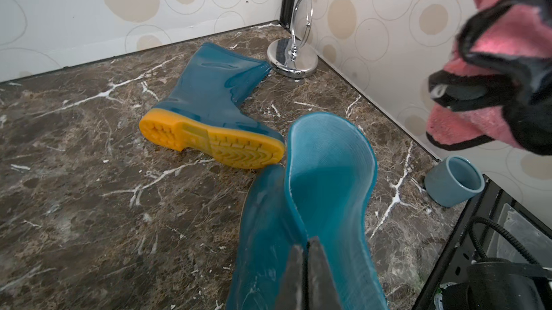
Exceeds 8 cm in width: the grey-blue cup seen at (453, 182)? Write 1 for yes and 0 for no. 1
